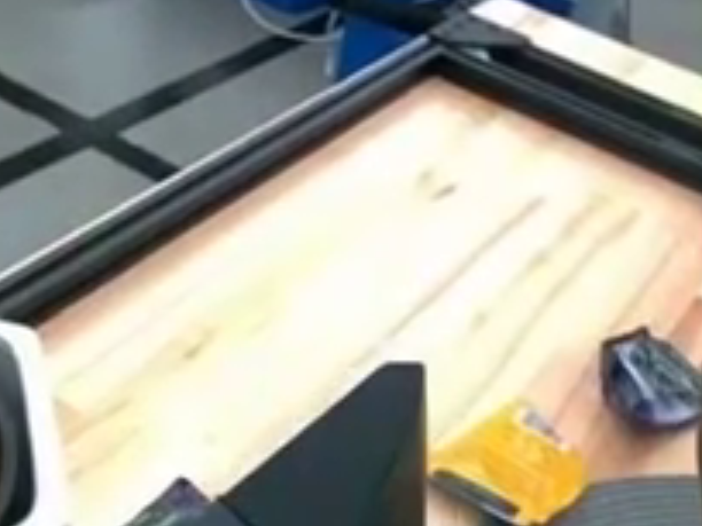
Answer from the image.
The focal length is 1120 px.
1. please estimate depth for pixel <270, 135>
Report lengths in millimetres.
688
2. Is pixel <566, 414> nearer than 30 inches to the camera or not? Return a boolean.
True
